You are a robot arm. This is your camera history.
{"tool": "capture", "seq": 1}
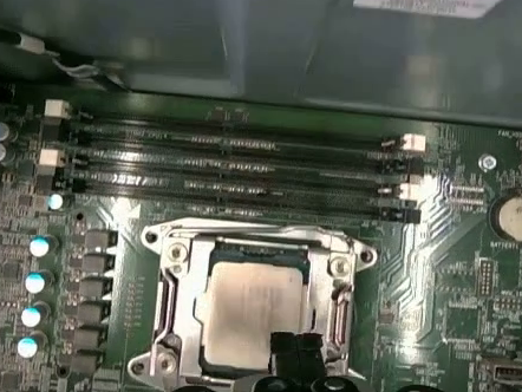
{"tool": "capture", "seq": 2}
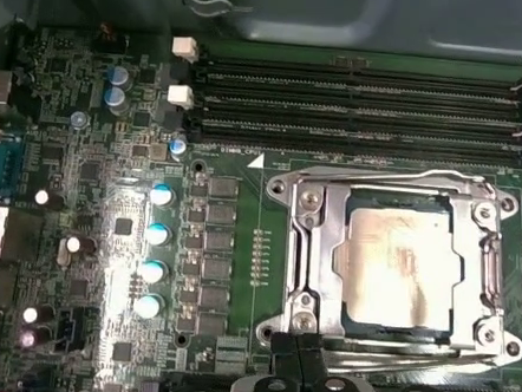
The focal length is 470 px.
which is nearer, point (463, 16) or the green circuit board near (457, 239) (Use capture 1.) point (463, 16)
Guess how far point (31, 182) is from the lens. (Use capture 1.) 20.3 centimetres, roughly.
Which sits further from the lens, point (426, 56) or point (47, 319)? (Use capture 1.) Looks like point (47, 319).
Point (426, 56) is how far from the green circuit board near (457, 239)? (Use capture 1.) Somewhere around 10.2 centimetres.
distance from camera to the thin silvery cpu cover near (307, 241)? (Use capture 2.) 17.9 centimetres from the camera.
